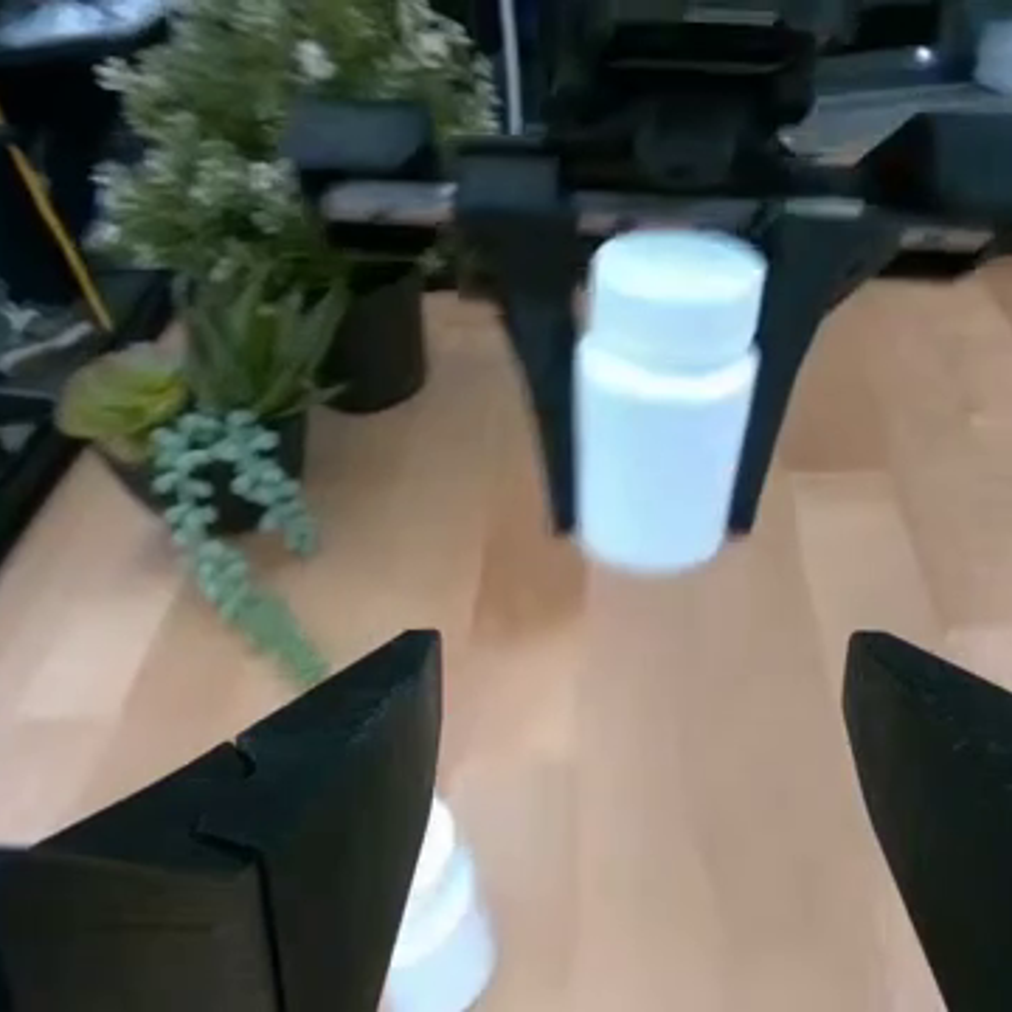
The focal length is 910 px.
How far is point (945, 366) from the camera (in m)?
0.49
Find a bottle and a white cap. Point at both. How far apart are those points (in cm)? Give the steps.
Bottle: at (667, 349), depth ≈ 18.9 cm
White cap: at (673, 276), depth ≈ 19.1 cm
Offset in the image plane ≈ 1.6 cm
Depth offset = 19.1 − 18.9 = 0.2 cm
Distance = √(offset in the image plane² + depth offset²) = √(1.6² + 0.2²) = 1.6 cm
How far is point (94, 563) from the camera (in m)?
0.44
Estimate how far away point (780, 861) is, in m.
0.29
